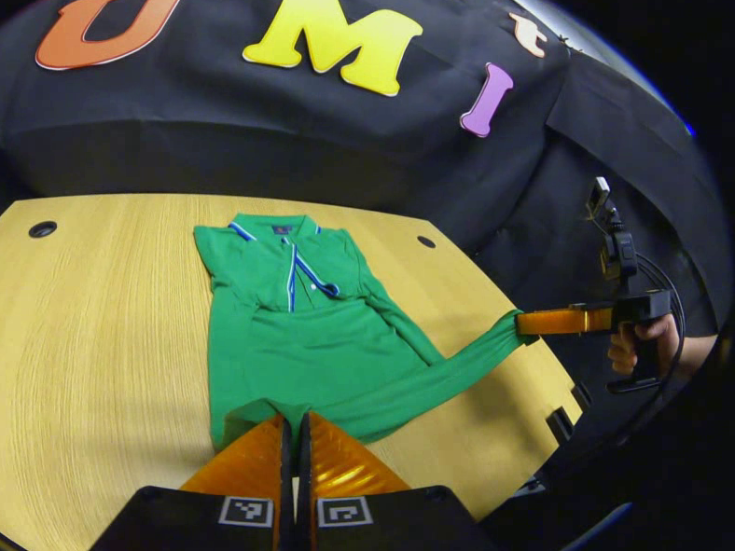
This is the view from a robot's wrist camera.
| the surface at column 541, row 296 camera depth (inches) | 38 |
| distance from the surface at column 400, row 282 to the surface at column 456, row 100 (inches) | 22 |
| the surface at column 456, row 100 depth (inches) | 24 |
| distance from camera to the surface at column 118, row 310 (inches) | 10 |
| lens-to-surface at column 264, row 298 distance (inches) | 13 |
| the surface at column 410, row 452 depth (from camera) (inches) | 10 |
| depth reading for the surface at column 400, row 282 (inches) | 21 |
